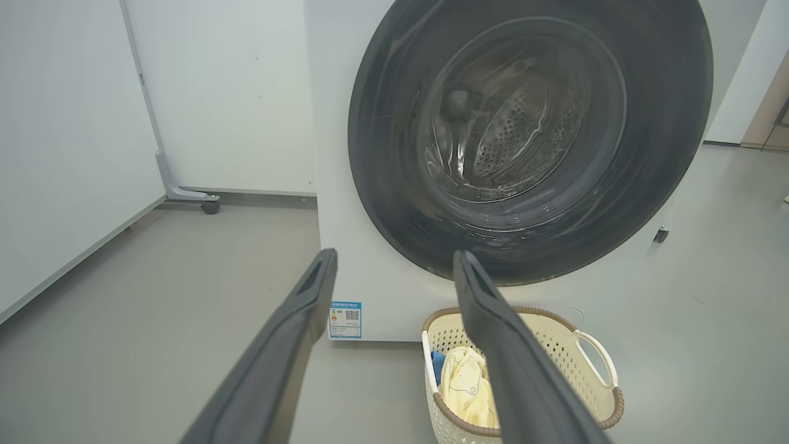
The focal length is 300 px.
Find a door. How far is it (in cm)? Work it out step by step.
Position in the image: (382, 153)
Endpoints: (347, 143), (698, 143)
Span in pixels = 698 - 347 = 351 px
Real span: about 46.8 cm
Depth = focal length * real span / span in pixels = 300 * 46.8 / 351 = 40.0 cm
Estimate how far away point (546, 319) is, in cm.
56.6
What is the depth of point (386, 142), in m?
0.41
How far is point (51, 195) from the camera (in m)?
0.65
